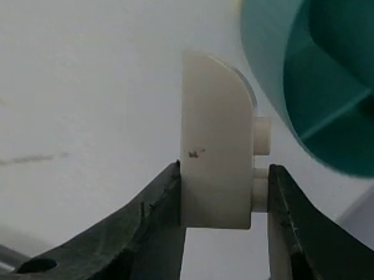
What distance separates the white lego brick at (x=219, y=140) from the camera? 13.0 centimeters
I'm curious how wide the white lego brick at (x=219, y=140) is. 2.4 centimeters
